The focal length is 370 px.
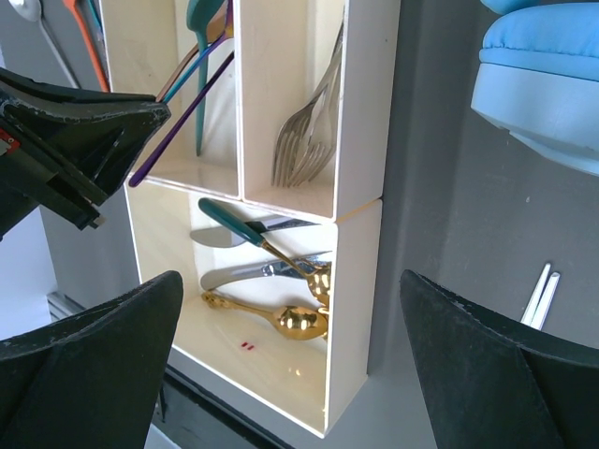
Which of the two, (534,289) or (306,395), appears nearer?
(534,289)

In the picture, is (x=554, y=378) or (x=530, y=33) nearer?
(x=554, y=378)

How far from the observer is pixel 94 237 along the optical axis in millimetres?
561

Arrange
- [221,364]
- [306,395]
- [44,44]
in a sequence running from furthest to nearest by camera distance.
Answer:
[44,44]
[221,364]
[306,395]

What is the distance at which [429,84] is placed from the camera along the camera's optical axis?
0.750ft

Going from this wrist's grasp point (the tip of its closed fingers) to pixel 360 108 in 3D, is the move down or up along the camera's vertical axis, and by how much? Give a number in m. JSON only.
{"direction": "up", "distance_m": 0.087}

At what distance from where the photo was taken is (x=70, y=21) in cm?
43.5

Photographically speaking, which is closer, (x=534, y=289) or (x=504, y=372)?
(x=504, y=372)

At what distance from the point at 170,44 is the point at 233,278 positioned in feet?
0.762

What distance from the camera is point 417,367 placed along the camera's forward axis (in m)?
0.129

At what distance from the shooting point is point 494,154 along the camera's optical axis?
0.717 ft

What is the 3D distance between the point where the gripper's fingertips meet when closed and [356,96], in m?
0.109

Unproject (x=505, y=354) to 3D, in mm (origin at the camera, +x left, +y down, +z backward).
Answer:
(-43, 26, -75)

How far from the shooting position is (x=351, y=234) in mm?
231

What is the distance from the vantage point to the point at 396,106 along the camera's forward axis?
24.4 centimetres

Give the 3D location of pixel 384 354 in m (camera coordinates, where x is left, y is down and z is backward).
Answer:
(-0.072, 0.108, -0.307)

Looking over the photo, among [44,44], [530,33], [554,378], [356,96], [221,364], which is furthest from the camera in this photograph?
[44,44]

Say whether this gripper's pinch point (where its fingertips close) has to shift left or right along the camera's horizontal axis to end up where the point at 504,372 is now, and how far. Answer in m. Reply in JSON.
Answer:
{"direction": "right", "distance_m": 0.046}

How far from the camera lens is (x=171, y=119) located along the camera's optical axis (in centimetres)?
34.9

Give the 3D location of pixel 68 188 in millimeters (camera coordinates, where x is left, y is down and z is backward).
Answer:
(136, -23, -215)

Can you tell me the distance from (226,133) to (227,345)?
0.200 meters

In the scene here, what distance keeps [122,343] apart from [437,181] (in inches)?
8.28

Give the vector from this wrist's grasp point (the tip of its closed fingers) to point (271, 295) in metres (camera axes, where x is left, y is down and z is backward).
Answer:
(0.023, 0.046, -0.209)

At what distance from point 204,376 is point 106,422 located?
43.0cm

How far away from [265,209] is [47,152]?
0.124 m

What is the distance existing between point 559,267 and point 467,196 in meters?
0.066

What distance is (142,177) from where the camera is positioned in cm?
30.3
